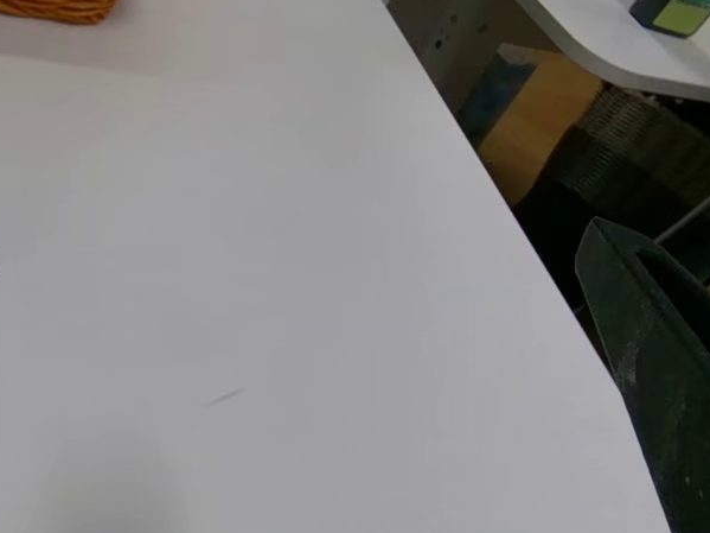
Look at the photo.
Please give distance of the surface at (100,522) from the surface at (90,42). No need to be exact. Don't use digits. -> Twenty-eight centimetres
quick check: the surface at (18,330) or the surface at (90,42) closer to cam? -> The surface at (18,330)
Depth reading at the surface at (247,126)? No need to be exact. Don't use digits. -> Forty-one centimetres
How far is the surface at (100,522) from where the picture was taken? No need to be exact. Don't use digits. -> Twenty-three centimetres
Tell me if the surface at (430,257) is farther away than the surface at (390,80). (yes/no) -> No
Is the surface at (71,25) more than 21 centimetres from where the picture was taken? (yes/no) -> Yes
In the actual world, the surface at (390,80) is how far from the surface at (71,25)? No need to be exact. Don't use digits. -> Twenty-one centimetres
